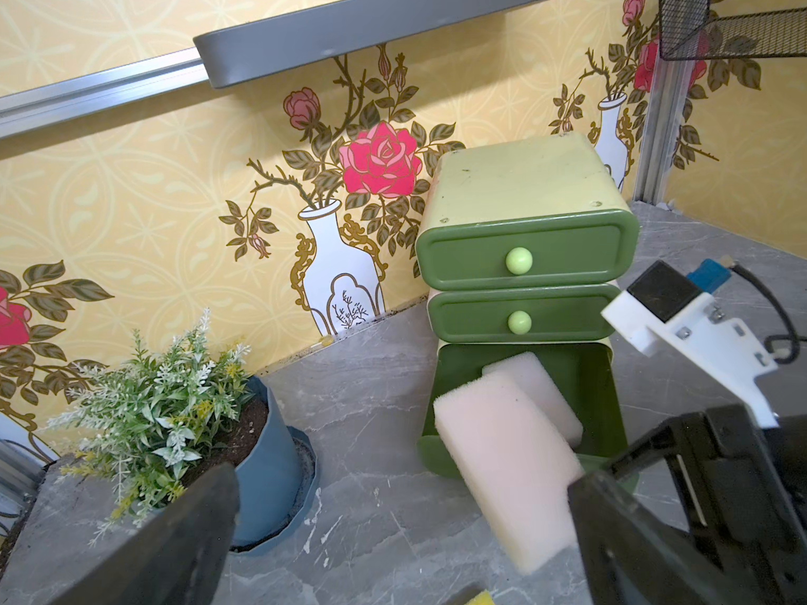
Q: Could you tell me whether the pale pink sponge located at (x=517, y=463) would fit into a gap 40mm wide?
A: No.
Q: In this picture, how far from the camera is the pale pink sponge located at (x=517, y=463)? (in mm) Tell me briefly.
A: Looks like 233mm.
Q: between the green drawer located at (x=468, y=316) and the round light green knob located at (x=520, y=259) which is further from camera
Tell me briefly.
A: Looks like the green drawer.
